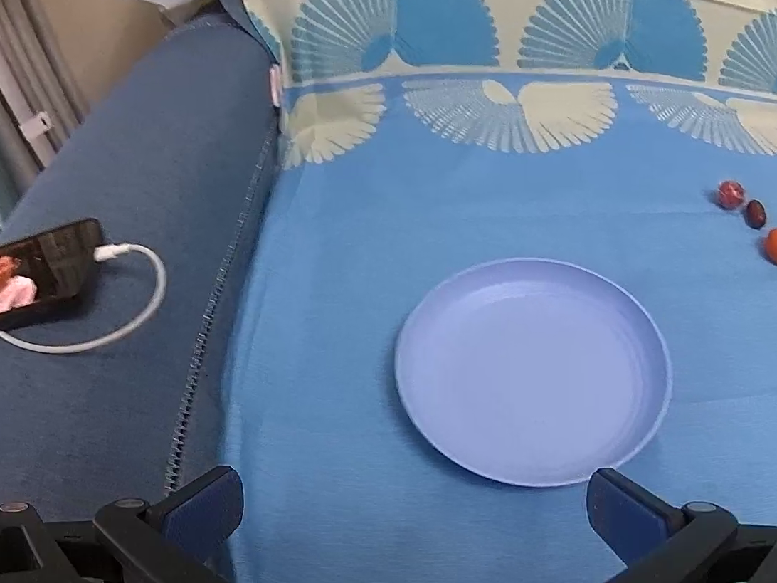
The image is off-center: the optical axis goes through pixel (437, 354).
Please state where the phone is relative to the camera as three numbers (x, y, z) in cm, using axes x right, y down, z forward.
(-26.3, -3.8, 26.2)
